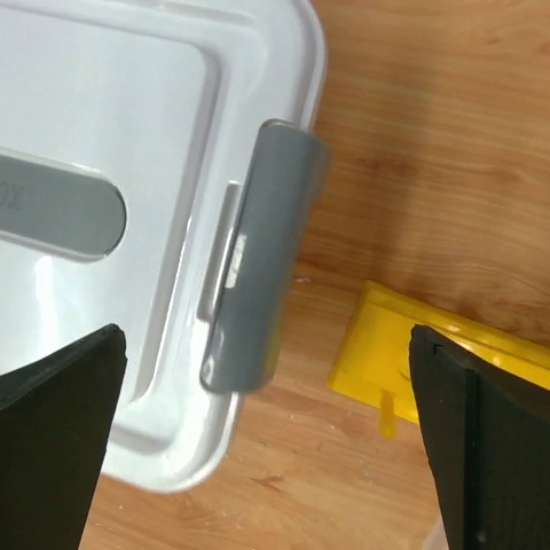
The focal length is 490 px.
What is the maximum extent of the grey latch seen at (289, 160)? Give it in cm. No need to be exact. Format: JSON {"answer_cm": 10}
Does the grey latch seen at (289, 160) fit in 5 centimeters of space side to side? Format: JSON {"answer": true}
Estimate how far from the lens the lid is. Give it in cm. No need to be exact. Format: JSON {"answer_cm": 20}
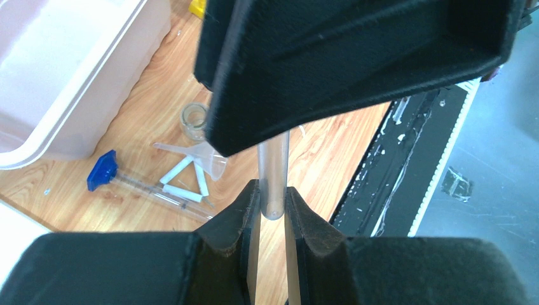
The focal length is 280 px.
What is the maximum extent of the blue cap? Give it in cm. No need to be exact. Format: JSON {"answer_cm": 6}
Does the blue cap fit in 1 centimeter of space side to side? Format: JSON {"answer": false}
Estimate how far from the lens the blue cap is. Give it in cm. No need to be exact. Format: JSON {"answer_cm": 34}
